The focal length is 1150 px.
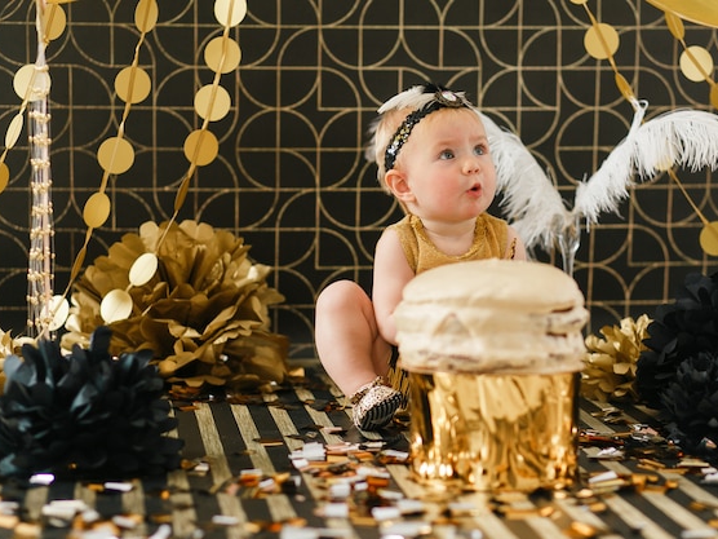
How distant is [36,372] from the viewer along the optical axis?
1338 millimetres

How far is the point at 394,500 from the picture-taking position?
4.12 feet

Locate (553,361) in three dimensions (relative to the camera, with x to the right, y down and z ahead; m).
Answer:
(0.21, 0.10, 1.25)

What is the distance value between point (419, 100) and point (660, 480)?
2.06 feet

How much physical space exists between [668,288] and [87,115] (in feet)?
3.75

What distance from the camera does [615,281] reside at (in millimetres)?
2208

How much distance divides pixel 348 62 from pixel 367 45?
5 cm

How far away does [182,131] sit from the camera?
207 centimetres

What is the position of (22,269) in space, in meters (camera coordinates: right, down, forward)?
(-0.61, 0.00, 2.08)

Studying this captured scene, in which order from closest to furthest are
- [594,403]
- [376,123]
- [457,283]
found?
1. [457,283]
2. [594,403]
3. [376,123]

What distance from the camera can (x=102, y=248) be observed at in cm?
208

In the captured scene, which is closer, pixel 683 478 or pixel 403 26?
pixel 683 478

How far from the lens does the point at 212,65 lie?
162 cm

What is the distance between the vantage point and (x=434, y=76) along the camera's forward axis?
83.0 inches

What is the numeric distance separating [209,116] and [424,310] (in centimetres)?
50

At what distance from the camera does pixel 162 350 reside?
6.11ft

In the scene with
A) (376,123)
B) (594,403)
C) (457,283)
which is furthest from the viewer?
(376,123)

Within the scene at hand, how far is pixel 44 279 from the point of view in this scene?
5.25 feet

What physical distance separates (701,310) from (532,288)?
1.71 ft

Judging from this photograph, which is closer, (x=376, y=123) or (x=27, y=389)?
(x=27, y=389)

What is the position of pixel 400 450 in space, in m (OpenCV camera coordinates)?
(0.05, 0.23, 1.46)

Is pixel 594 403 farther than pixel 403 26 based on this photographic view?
No

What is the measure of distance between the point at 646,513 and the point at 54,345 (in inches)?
28.0
